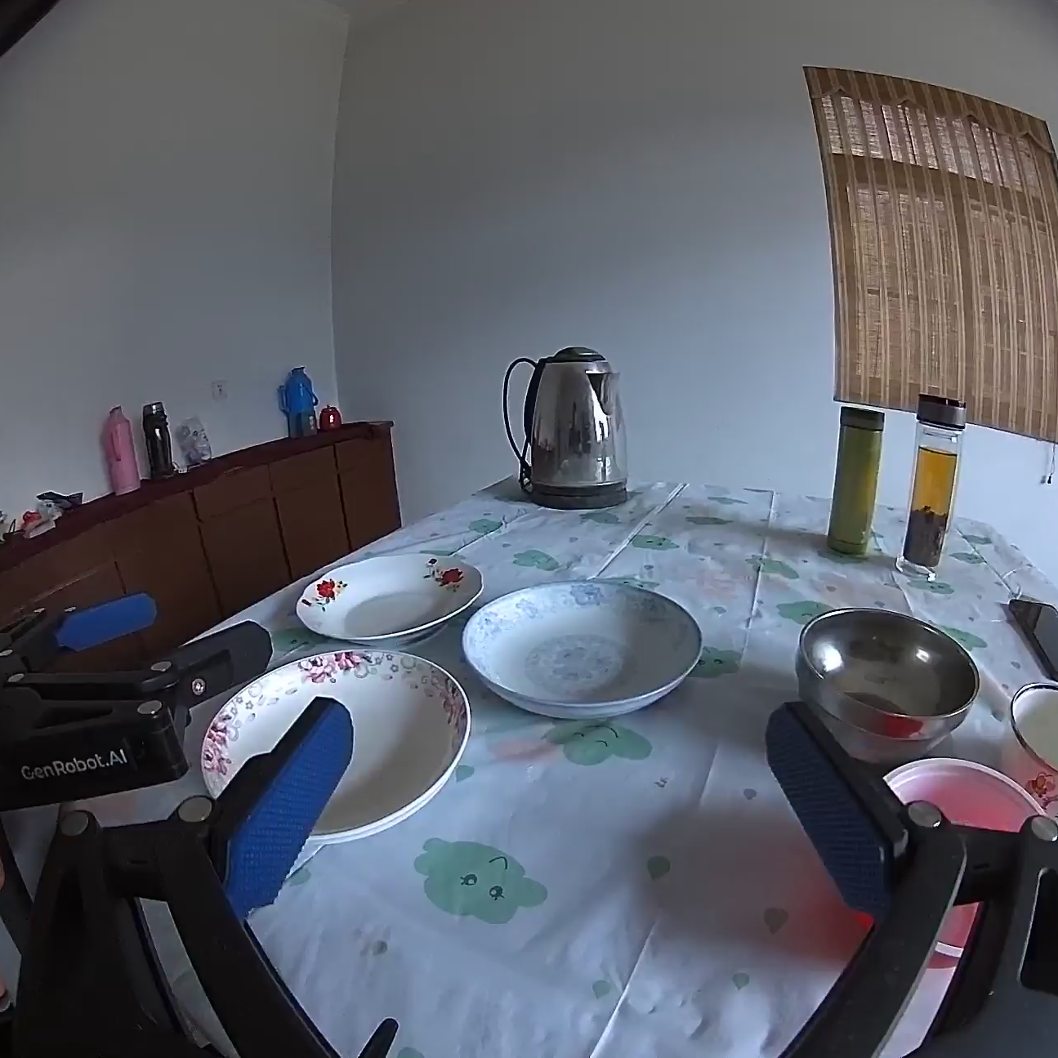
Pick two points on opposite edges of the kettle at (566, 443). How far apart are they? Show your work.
True size ≈ 25.0 cm
Edges: (556, 354), (574, 508)
Apparent size = sqrt((574 - 556)^2 + (508 - 354)^2) = 155 px
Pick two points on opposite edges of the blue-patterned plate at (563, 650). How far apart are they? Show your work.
True size ≈ 17.8 cm
Edges: (463, 649), (700, 649)
Apparent size = 700 - 463 = 237 px
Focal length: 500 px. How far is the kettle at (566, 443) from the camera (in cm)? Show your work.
Depth = focal length * true size / apparent size = 500 * 25.0 / 155 = 80.6 cm
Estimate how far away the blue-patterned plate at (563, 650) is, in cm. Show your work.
Depth = focal length * true size / apparent size = 500 * 17.8 / 237 = 37.6 cm
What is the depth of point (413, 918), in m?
0.18
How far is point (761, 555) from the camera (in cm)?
64.3
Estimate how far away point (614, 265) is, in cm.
179.4
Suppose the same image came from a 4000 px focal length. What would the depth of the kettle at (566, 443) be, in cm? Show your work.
Depth = focal length * true size / apparent size = 4000 * 25.0 / 155 = 645.2 cm
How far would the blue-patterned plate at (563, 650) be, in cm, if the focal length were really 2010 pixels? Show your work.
Depth = focal length * true size / apparent size = 2010 * 17.8 / 237 = 151.0 cm
